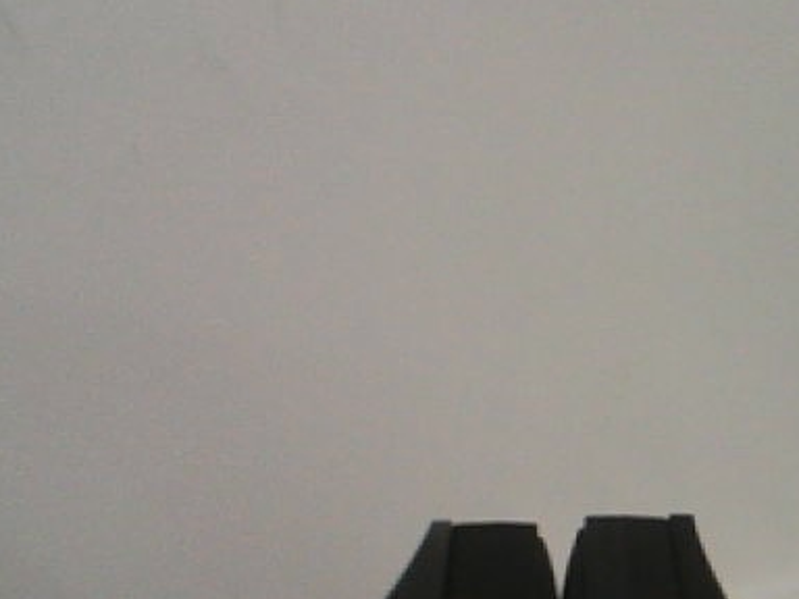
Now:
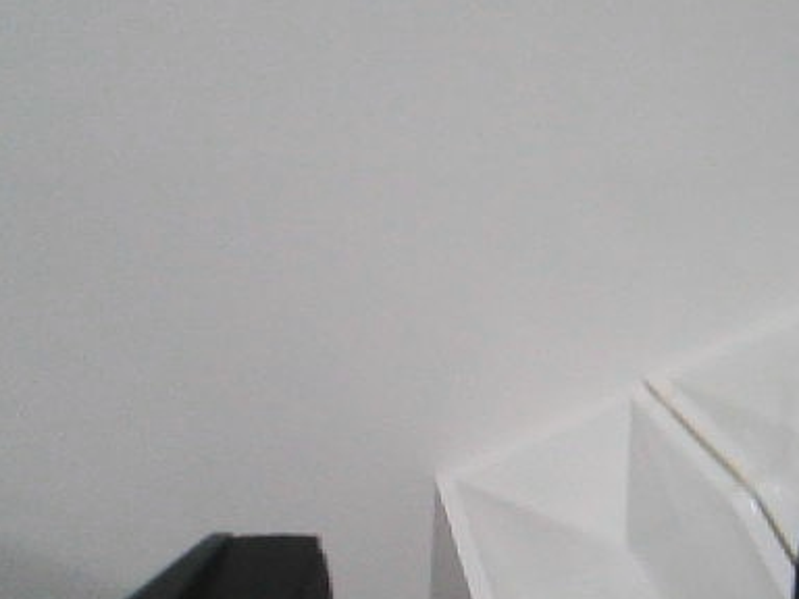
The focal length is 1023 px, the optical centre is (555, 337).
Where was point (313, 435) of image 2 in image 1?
out of view
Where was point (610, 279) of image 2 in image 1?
hidden
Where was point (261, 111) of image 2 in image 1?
[370, 319]
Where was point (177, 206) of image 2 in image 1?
[280, 381]
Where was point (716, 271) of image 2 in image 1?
[718, 533]
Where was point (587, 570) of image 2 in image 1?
out of view
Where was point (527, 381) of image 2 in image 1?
hidden
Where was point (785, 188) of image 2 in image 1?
[790, 474]
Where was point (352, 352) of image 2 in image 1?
[389, 535]
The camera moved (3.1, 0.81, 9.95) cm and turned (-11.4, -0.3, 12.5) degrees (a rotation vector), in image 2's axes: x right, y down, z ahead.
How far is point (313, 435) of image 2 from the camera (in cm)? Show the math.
In image 1: out of view, so can't triangulate
Depth: about 65.9 cm
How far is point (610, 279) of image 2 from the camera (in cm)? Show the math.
In image 1: hidden, so can't triangulate
Depth: about 67.8 cm
